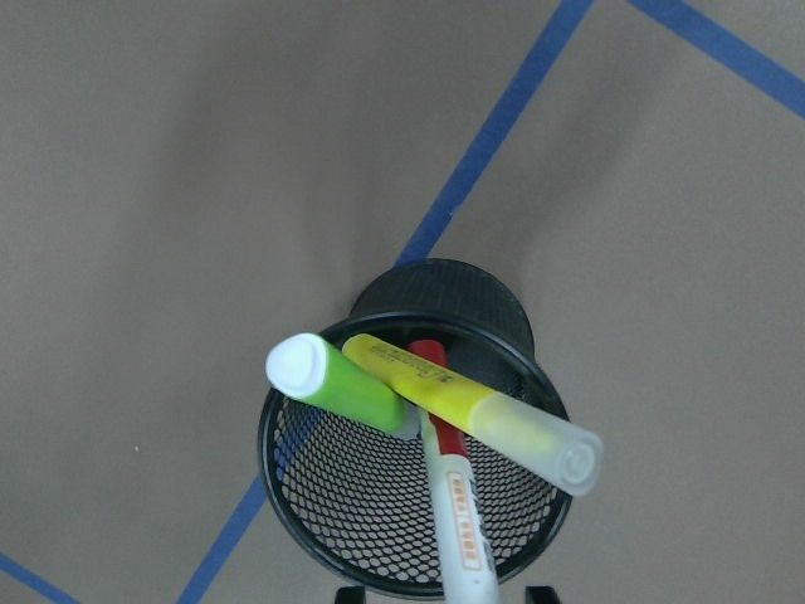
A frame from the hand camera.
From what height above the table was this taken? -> 0.242 metres.
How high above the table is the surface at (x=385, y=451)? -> 0.027 metres.
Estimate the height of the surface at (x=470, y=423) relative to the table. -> 0.089 metres.
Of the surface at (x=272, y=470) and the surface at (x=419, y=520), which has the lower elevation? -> The surface at (x=419, y=520).
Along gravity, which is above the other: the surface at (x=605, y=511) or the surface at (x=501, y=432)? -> The surface at (x=501, y=432).
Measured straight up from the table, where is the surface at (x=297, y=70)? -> 0.000 metres.
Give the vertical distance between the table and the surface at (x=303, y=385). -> 0.120 metres.
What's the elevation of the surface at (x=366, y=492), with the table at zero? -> 0.058 metres.
